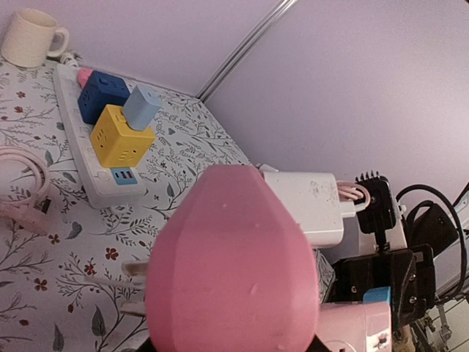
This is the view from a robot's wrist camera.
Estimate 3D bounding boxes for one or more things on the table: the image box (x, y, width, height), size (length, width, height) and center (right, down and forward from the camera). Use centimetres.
- white power strip: [53, 64, 93, 144], [29.4, 7.1, 3.1], [-23.3, -7.3, 31.9] cm

